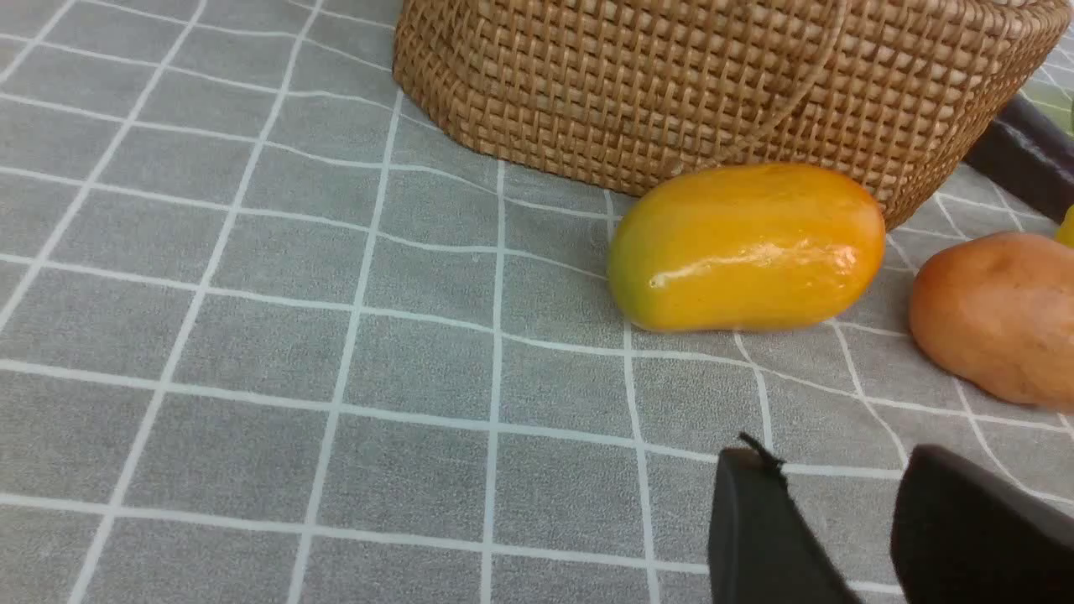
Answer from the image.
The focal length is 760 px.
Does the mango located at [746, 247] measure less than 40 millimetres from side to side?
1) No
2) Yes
1
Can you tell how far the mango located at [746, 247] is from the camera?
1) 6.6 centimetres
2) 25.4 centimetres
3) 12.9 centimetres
2
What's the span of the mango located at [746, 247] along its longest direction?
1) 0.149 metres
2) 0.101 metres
2
